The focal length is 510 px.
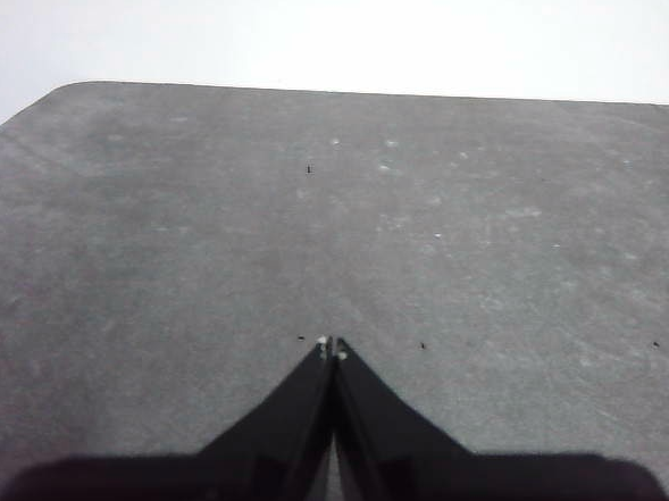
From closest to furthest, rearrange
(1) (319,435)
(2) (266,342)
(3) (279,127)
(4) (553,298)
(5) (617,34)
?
(1) (319,435)
(2) (266,342)
(4) (553,298)
(3) (279,127)
(5) (617,34)

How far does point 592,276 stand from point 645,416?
12.9 cm

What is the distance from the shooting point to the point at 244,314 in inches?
12.71

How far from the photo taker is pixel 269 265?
14.52 inches

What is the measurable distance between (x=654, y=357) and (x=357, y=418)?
29.3cm

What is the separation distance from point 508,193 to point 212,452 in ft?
1.507

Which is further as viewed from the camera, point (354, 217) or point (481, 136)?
point (481, 136)

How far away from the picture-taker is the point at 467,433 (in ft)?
0.846

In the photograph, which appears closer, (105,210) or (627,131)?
(105,210)

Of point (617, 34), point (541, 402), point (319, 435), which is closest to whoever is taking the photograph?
point (319, 435)

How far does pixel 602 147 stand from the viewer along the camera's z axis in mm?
601

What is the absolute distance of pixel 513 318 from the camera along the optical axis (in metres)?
0.335

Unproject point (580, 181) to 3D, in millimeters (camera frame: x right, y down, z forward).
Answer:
(247, -70, 522)

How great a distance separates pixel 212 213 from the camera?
0.428 meters

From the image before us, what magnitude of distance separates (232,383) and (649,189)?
456 millimetres

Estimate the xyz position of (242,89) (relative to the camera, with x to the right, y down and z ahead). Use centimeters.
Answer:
(-12.8, -22.6, 72.2)

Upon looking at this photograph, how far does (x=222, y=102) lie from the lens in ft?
2.196

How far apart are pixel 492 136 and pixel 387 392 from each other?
56.7 centimetres

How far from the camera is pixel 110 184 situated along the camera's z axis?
1.513 feet

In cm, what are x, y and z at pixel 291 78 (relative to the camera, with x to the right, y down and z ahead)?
(-6.0, -24.0, 72.4)

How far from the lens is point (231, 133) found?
0.581 meters

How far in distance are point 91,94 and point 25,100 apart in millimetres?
136

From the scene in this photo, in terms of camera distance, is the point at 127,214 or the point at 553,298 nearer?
the point at 553,298
